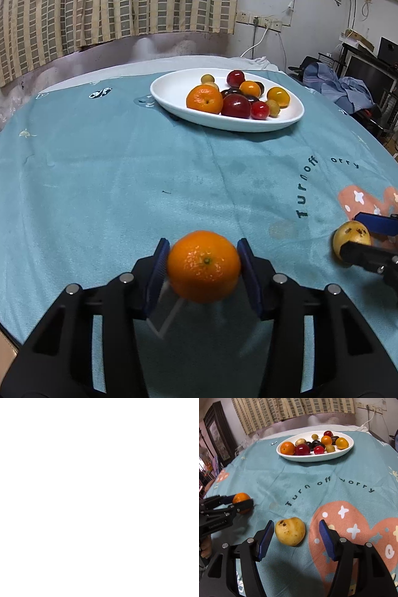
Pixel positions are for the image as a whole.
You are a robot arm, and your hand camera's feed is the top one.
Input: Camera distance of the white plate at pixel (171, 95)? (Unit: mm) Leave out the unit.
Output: 286
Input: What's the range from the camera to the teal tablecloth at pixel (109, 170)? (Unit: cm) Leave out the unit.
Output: 18.2
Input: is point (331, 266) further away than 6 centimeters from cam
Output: yep
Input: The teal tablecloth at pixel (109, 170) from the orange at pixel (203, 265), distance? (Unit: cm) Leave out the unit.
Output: 14.5
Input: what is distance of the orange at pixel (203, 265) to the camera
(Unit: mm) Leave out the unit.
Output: 95
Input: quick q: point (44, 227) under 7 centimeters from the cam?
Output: nope
